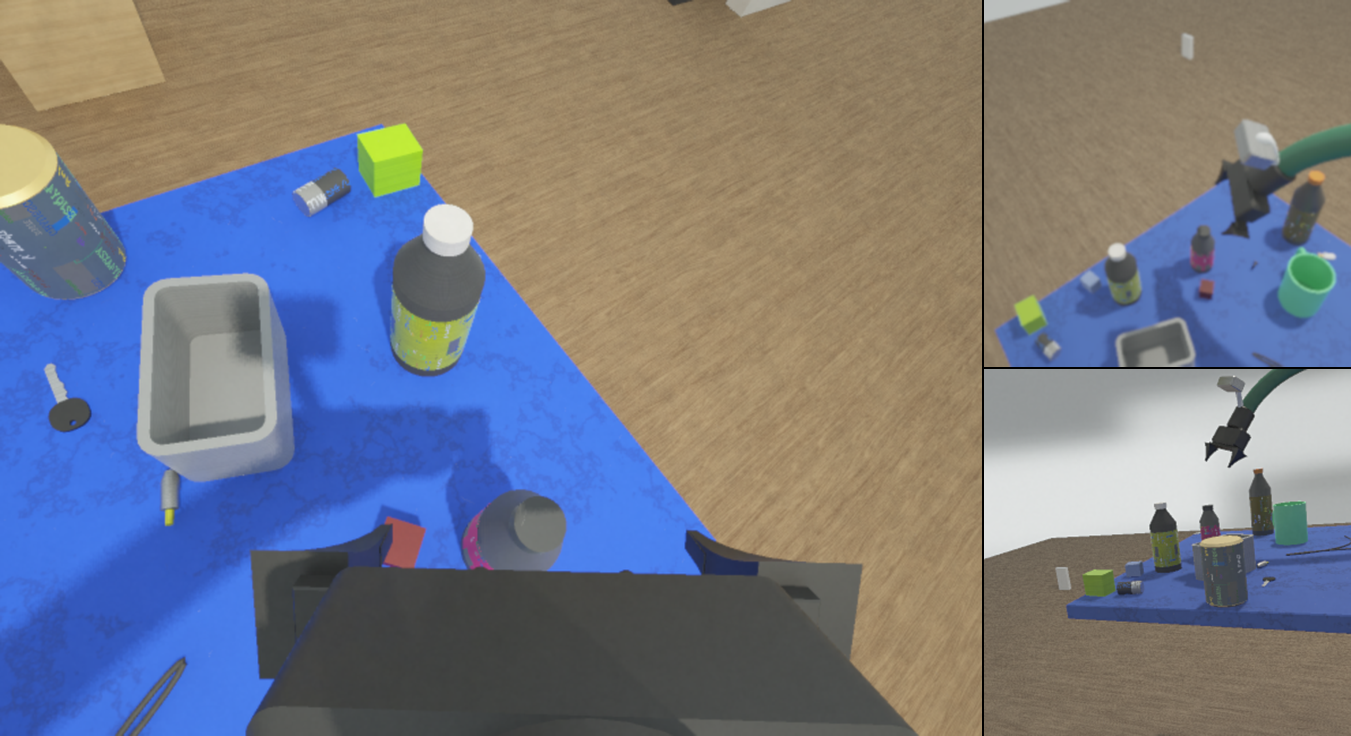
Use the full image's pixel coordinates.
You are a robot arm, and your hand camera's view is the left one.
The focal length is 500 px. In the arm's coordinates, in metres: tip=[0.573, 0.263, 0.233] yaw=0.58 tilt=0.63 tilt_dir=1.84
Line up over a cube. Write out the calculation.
Cube: at (404, 544)
Where the gripper would land if lowered straight down: (451, 571)
Offset right in the image ≈ -0.038 m
Offset up in the image ≈ 0.015 m
Image right, in the arm's axes = (cos(yaw), sin(yaw)) = (cos(0.58), sin(0.58)) = (0.836, 0.548)
Image up, in the arm's axes = (-sin(yaw), cos(yaw)) = (-0.548, 0.836)
Move = offset right * image right + offset up * image up = -0.038 * (0.836, 0.548) + 0.015 * (-0.548, 0.836) = (-0.040, -0.008) m
New position = tip + move = (0.573, 0.263) + (-0.040, -0.008) = (0.533, 0.255) m
Distance to move = sqrt((-0.040)^2 + (-0.008)^2) = 0.041 m
Lined up before moving (within 0.02 m)? 0.041 >= 0.02, so no
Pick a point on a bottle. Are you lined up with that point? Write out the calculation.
Bottle: at (514, 533)
Where the gripper would land if lowered straight down: (451, 571)
Offset right in the image ≈ 0.018 m
Offset up in the image ≈ 0.013 m
Image right, in the arm's axes = (cos(yaw), sin(yaw)) = (cos(0.58), sin(0.58)) = (0.836, 0.548)
Image up, in the arm's axes = (-sin(yaw), cos(yaw)) = (-0.548, 0.836)
Move = offset right * image right + offset up * image up = 0.018 * (0.836, 0.548) + 0.013 * (-0.548, 0.836) = (0.008, 0.021) m
New position = tip + move = (0.573, 0.263) + (0.008, 0.021) = (0.581, 0.284) m
Distance to move = sqrt(0.008^2 + 0.021^2) = 0.022 m
Lined up (within 0.02 m)? 0.022 >= 0.02, so no
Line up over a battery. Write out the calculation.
Battery: at (322, 191)
Where the gripper would land if lowered straight down: (451, 571)
Offset right in the image ≈ -0.143 m
Offset up in the image ≈ 0.326 m
Image right, in the arm's axes = (cos(yaw), sin(yaw)) = (cos(0.58), sin(0.58)) = (0.836, 0.548)
Image up, in the arm's axes = (-sin(yaw), cos(yaw)) = (-0.548, 0.836)
Move = offset right * image right + offset up * image up = -0.143 * (0.836, 0.548) + 0.326 * (-0.548, 0.836) = (-0.298, 0.194) m
New position = tip + move = (0.573, 0.263) + (-0.298, 0.194) = (0.275, 0.457) m
Distance to move = sqrt((-0.298)^2 + 0.194^2) = 0.356 m
Lined up before moving (within 0.02 m)? 0.356 >= 0.02, so no
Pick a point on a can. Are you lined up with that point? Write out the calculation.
Can: at (51, 222)
Where the gripper would land if lowered straight down: (451, 571)
Offset right in the image ≈ -0.296 m
Offset up in the image ≈ 0.207 m
Image right, in the arm's axes = (cos(yaw), sin(yaw)) = (cos(0.58), sin(0.58)) = (0.836, 0.548)
Image up, in the arm's axes = (-sin(yaw), cos(yaw)) = (-0.548, 0.836)
Move = offset right * image right + offset up * image up = -0.296 * (0.836, 0.548) + 0.207 * (-0.548, 0.836) = (-0.361, 0.011) m
New position = tip + move = (0.573, 0.263) + (-0.361, 0.011) = (0.212, 0.274) m
Distance to move = sqrt((-0.361)^2 + 0.011^2) = 0.361 m
Lined up (within 0.02 m)? 0.361 >= 0.02, so no
